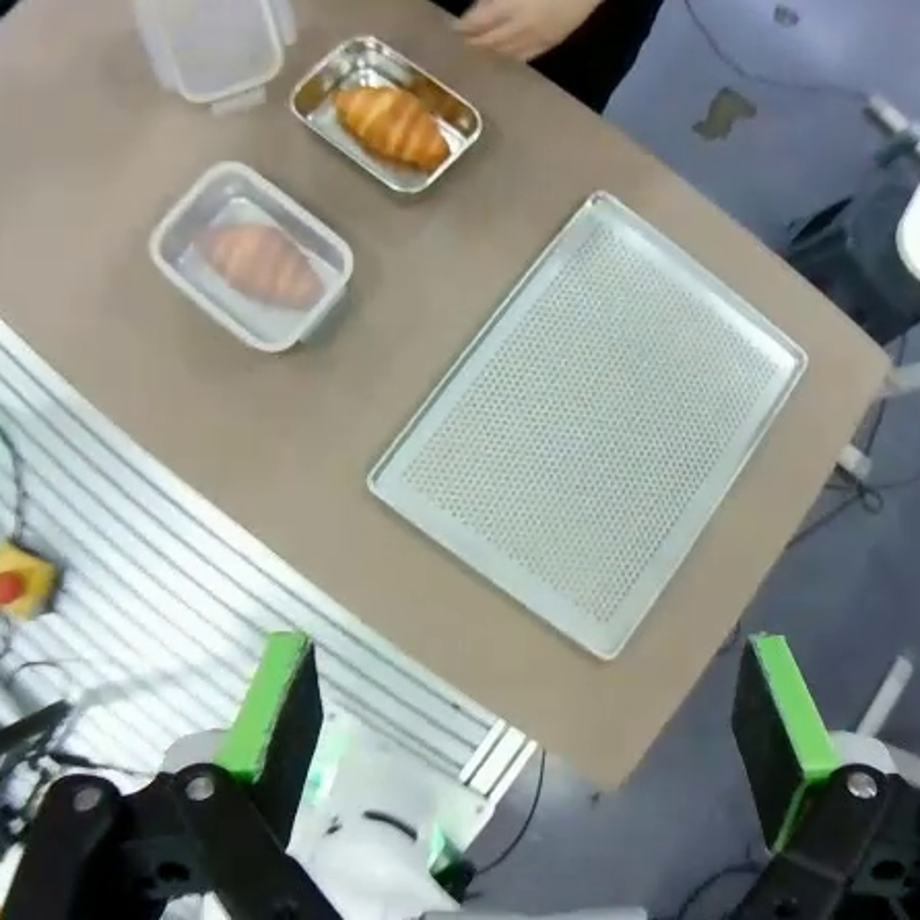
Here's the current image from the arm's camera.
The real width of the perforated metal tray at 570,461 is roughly thirty centimetres.
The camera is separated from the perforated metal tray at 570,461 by seventy-six centimetres.
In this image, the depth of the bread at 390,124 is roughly seventy-two centimetres.
